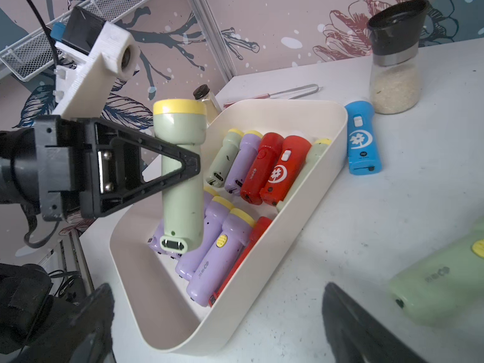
<question>To grab the cream tray seen at (x=337, y=145), do I steer left or right?</question>
<answer>Right.</answer>
<question>what depth is the cream tray seen at (x=337, y=145) at</question>
<answer>26.6 cm.</answer>
